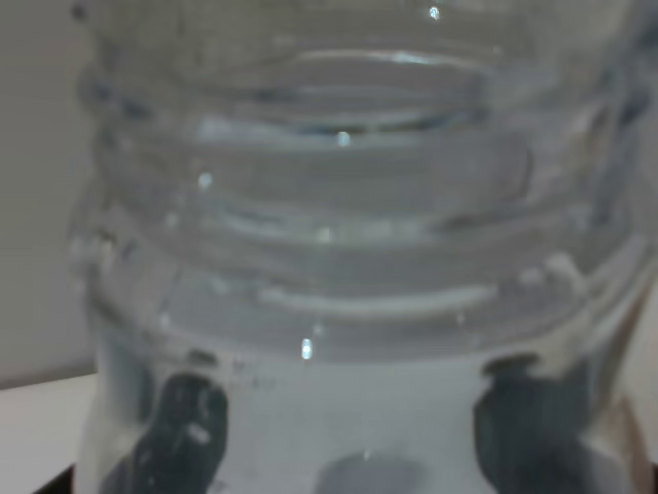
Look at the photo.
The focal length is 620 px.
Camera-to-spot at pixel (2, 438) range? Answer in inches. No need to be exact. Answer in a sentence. It's roughly 10 inches from the lens.
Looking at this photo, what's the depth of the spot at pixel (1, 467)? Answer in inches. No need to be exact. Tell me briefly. Around 10 inches.
